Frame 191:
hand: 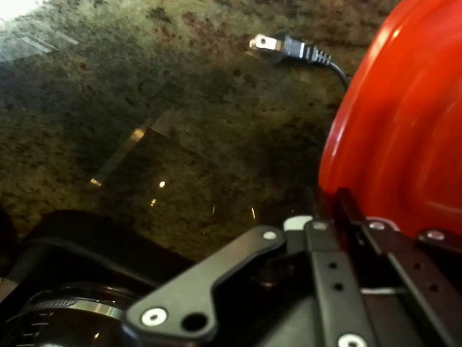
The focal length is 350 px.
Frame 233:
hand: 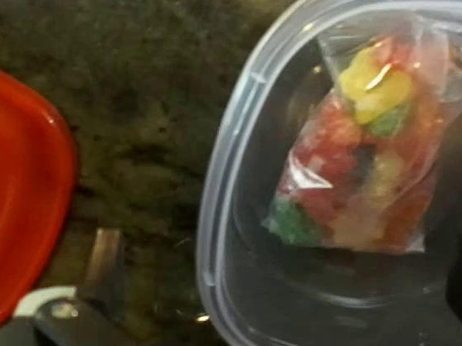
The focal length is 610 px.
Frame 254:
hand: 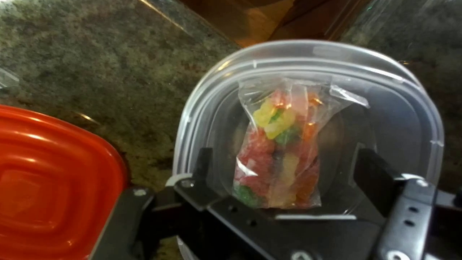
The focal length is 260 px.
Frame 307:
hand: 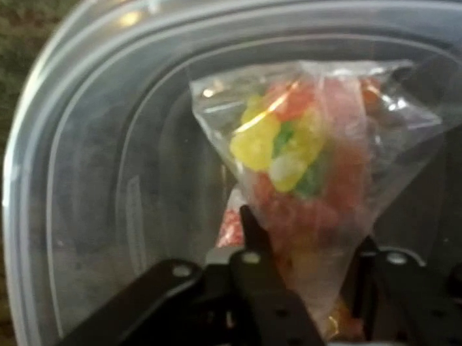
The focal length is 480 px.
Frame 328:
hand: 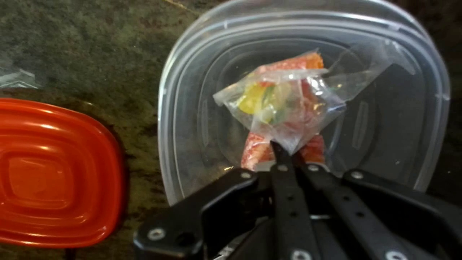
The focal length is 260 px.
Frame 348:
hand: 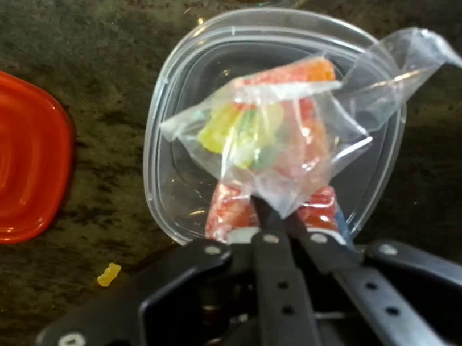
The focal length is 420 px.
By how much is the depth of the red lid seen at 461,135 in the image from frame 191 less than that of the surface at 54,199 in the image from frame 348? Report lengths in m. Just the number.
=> 0.192
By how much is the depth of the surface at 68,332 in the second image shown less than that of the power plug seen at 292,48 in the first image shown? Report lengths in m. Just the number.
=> 0.118
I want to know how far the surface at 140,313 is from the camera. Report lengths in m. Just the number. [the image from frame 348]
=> 0.093
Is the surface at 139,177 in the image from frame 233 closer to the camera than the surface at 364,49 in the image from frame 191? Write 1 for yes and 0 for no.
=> 0
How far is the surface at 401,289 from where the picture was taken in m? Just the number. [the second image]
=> 0.317
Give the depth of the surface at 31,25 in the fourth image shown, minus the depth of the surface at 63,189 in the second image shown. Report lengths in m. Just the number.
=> -0.115
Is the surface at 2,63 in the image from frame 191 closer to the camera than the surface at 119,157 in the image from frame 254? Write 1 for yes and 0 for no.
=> 0
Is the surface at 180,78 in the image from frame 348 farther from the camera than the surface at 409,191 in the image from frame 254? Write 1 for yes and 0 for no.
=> 1
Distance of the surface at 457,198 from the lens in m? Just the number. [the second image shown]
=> 0.306
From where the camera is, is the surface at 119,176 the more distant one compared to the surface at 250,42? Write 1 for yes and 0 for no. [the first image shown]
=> 1
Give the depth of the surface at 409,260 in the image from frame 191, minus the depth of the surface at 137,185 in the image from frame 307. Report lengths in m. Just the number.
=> -0.099
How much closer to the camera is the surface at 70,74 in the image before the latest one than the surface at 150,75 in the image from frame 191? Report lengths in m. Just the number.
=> 0.038
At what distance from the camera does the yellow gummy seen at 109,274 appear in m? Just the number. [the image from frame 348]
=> 0.401
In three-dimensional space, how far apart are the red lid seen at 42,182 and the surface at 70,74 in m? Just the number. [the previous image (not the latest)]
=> 0.112
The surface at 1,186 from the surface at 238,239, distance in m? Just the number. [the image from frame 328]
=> 0.260
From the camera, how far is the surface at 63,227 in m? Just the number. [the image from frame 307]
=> 0.197
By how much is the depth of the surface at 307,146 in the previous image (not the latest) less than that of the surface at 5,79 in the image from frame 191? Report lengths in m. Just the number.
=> 0.123
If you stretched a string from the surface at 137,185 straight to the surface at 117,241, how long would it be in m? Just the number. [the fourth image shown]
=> 0.028
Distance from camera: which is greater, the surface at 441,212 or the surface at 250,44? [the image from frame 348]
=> surface at 441,212
